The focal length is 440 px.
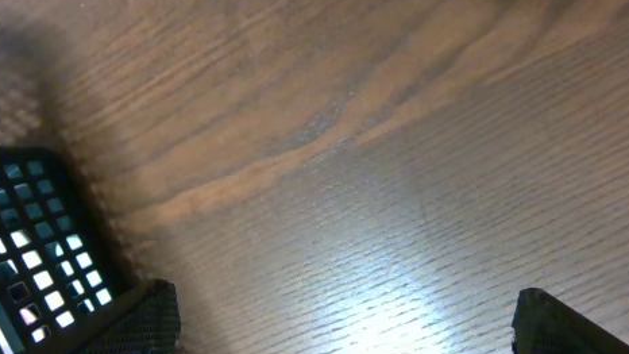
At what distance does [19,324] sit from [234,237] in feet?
0.354

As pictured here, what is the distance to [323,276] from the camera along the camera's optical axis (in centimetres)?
25.7

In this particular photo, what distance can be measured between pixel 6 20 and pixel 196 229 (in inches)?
6.97

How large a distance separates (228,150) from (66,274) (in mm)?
110

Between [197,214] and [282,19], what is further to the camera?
[197,214]

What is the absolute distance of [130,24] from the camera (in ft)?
0.850

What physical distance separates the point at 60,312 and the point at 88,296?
2.3cm

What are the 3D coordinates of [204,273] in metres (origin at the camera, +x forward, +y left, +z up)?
(0.277, 0.067, -0.059)

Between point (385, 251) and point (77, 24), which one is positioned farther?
point (77, 24)

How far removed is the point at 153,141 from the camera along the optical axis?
269 mm

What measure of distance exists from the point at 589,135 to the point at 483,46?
0.068 m

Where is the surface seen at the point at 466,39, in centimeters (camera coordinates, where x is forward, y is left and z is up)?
(21.4, -7.7, 6.9)

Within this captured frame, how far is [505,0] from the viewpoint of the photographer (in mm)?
205

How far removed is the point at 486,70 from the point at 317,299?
158 millimetres

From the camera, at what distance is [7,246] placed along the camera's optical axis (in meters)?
0.221

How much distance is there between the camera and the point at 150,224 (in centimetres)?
28.0

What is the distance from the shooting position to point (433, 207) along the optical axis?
23.3 cm

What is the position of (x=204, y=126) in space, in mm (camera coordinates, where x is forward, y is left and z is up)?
(259, 63, 30)

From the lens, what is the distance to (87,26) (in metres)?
0.266

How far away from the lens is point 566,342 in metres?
0.073

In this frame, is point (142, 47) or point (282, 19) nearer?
point (282, 19)
